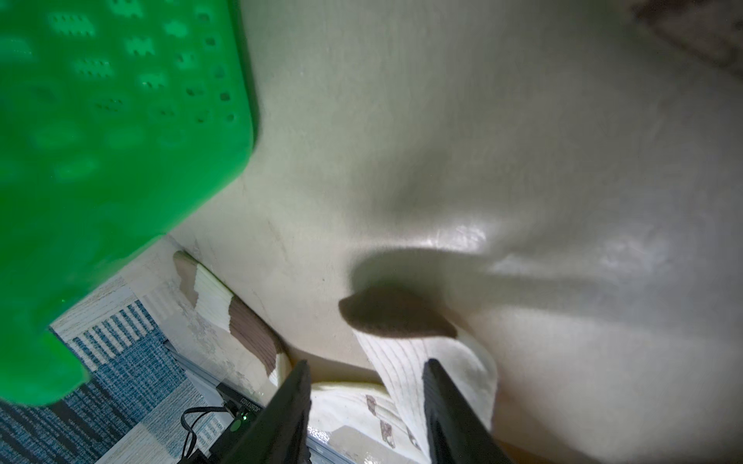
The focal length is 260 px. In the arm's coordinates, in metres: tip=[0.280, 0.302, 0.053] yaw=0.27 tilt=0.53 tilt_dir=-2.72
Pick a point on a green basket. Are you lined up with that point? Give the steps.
Green basket: pixel (127, 123)
Where the gripper would land: (395, 330)
Offset right in the picture ≈ -0.064 m
Offset up in the picture ≈ 0.079 m
Picture right, in the arm's axes = (cos(yaw), sin(yaw)) = (cos(0.27), sin(0.27)) = (0.964, 0.267)
Picture up, in the arm's axes = (-sin(yaw), cos(yaw)) = (-0.267, 0.964)
Move = offset right × picture right + offset up × picture up = -0.064 × (0.964, 0.267) + 0.079 × (-0.267, 0.964) = (-0.083, 0.059) m
New position = tip + move = (0.280, 0.302) + (-0.083, 0.059) = (0.197, 0.361) m
Distance to move = √((-0.083)² + 0.059²) = 0.102 m
Lined up (within 0.02 m)? 0.102 ≥ 0.02, so no
